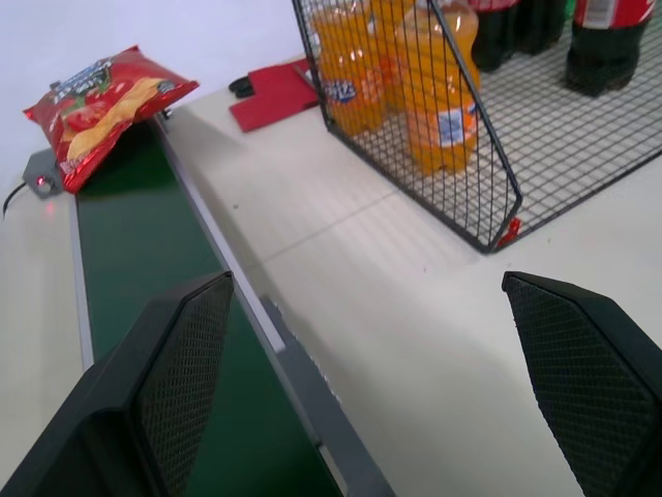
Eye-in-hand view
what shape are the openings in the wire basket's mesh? They're small four-sided openings formed by crossing wires.
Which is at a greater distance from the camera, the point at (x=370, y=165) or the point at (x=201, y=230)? The point at (x=370, y=165)
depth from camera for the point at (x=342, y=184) 0.39 m
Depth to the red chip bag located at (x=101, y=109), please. 0.37 m
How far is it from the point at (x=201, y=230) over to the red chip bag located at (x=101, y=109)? 0.20 m
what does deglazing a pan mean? Loosening browned bits with liquid
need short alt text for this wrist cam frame Gripper over a checkout-style counter with snacks and sodas
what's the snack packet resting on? The end of a green conveyor-like belt
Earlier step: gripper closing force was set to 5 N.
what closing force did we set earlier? The gripper closing force was set to 5 N.
